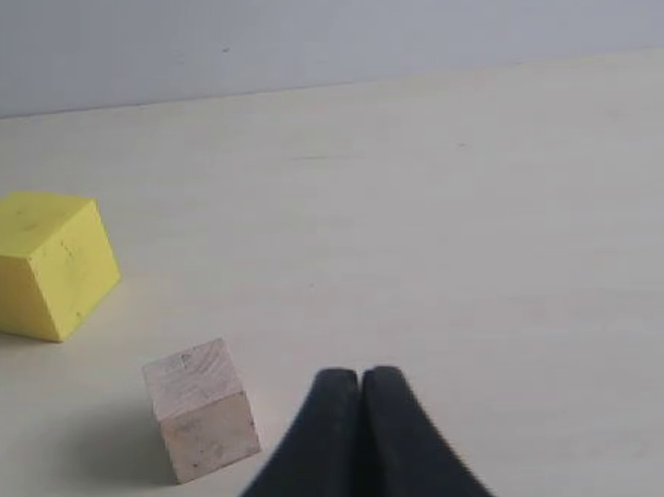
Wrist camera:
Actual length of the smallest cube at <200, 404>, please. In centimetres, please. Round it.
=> 5 centimetres
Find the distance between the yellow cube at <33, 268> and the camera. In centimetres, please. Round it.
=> 39 centimetres
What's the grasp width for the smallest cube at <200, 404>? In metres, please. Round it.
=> 0.04 metres
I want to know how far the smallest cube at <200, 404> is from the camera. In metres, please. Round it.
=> 0.32 metres
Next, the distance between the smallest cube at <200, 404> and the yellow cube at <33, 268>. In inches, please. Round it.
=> 6 inches
